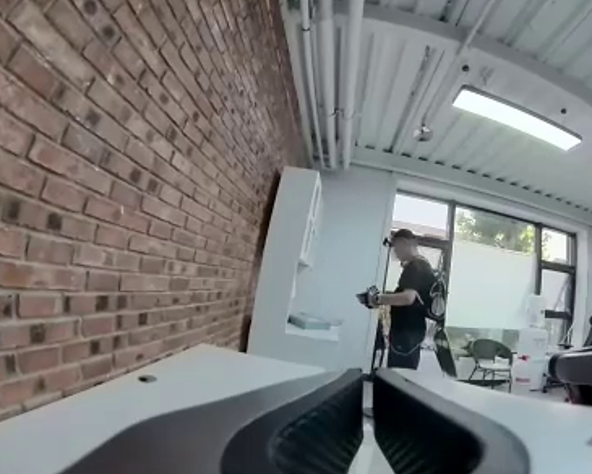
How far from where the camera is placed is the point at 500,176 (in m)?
2.642

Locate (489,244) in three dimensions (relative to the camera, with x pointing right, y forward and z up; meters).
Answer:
(2.952, 3.011, -0.083)

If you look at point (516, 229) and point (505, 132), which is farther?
point (516, 229)

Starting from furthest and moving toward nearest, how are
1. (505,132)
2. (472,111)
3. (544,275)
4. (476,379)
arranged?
(544,275) → (476,379) → (505,132) → (472,111)

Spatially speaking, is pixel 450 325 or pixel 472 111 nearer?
pixel 472 111

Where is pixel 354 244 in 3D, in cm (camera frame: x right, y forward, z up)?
(72.8, 304.9, -9.0)

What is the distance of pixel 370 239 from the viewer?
9.936 feet

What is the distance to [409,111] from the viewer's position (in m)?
2.208

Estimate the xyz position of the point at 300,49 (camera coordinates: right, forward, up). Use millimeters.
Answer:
(-39, 1481, 1263)

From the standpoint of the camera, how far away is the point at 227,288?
1419 mm

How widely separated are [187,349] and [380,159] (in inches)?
117.73

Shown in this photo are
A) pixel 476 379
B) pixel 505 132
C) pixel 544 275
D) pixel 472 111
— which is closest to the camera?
pixel 472 111

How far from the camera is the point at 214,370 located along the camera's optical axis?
87.5cm

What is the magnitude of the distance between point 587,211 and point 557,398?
132.69 inches

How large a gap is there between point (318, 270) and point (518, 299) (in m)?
3.238

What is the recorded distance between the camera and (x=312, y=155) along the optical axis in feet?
10.124

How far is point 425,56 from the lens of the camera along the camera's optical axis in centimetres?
152.3

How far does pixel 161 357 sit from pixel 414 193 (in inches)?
137.67

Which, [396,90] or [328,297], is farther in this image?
[328,297]

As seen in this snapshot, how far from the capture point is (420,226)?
10.580 ft

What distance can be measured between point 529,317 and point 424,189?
244.5 centimetres

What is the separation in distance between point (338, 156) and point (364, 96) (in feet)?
2.631

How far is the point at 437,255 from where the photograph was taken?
10.183 ft
